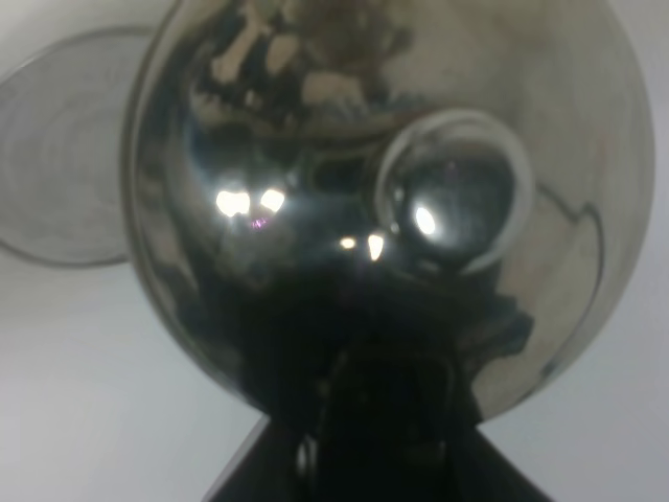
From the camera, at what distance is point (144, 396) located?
1.042 feet

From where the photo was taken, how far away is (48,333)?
248 millimetres

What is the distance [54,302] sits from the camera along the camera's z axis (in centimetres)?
23.9

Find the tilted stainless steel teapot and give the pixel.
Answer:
(315, 126)

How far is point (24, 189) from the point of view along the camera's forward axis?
0.20m

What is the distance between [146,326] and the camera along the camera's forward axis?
0.911 ft

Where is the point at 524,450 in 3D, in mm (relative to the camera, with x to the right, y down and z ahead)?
(104, 106, 346)

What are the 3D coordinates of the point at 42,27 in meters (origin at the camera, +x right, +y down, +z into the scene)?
(-0.076, -0.060, 0.167)

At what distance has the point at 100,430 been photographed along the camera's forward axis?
0.32m

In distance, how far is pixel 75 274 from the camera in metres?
0.23

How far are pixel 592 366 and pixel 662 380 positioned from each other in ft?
0.11

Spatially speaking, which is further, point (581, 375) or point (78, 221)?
point (581, 375)

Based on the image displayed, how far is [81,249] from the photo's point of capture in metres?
0.23

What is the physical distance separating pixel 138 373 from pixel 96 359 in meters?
0.03

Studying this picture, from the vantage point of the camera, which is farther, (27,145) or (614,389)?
(614,389)

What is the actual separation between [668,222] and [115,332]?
10.28 inches

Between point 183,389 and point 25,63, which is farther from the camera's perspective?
point 183,389

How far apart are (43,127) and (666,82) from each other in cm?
27.7
